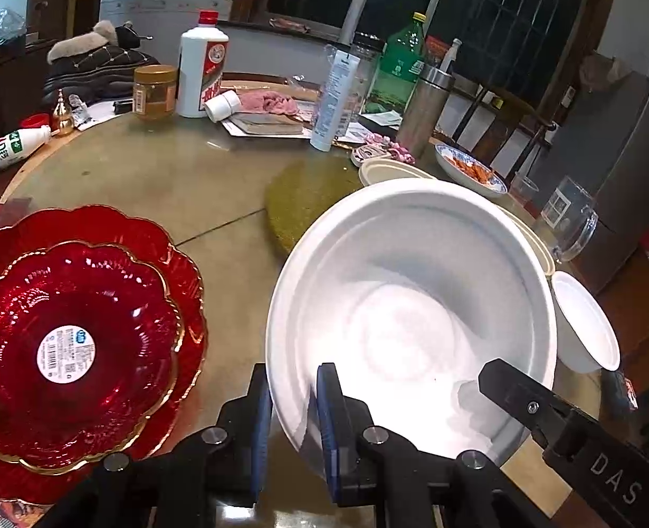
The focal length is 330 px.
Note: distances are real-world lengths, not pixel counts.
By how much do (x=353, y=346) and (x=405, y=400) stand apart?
38 millimetres

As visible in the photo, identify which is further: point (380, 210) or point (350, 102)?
point (350, 102)

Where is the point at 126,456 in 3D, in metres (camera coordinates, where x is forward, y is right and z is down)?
(0.059, -0.048, 0.047)

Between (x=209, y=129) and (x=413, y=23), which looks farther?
(x=413, y=23)

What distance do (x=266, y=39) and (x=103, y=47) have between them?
1.159 m

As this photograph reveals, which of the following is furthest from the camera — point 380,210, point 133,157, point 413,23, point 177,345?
point 413,23

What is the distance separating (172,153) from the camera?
411 millimetres

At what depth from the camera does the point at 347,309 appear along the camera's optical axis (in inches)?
5.76

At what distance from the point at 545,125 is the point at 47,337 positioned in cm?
160.3

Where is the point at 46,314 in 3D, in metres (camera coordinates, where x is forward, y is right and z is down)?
(0.160, -0.188, 0.031)

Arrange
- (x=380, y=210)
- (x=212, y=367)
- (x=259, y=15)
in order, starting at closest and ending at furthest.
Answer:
1. (x=380, y=210)
2. (x=212, y=367)
3. (x=259, y=15)

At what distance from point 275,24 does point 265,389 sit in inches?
67.75

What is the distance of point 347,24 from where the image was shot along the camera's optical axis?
4.194 feet

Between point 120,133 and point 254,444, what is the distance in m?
0.530

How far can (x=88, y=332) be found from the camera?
0.168 meters

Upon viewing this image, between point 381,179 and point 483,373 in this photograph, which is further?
point 381,179

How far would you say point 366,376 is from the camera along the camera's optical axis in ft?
0.472

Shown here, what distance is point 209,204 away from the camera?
356 millimetres

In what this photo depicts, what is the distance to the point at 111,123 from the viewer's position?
0.434m

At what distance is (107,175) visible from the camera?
34.1cm

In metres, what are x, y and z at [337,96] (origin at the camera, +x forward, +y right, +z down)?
(0.431, 0.024, -0.244)

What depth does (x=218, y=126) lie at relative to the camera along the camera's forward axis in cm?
50.5

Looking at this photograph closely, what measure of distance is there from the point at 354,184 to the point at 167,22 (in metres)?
1.640
